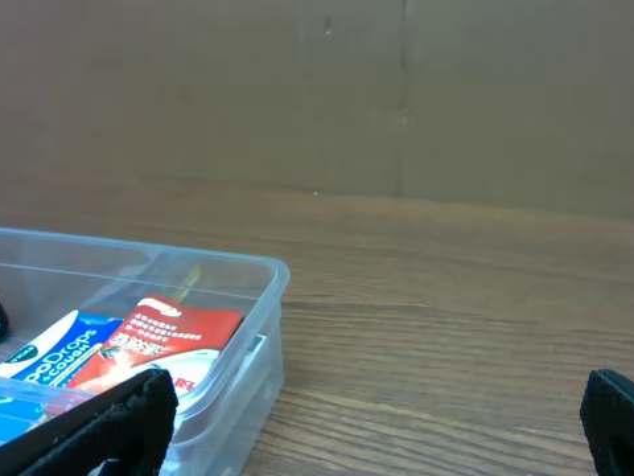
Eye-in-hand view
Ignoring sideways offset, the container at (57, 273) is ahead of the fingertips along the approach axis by 23.1 cm.
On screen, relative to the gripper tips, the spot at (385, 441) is lower.
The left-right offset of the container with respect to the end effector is 26.0 cm to the left.
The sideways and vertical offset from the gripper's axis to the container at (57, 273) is 26.0 cm to the left and 10.1 cm down.
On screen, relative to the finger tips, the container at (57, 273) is higher.
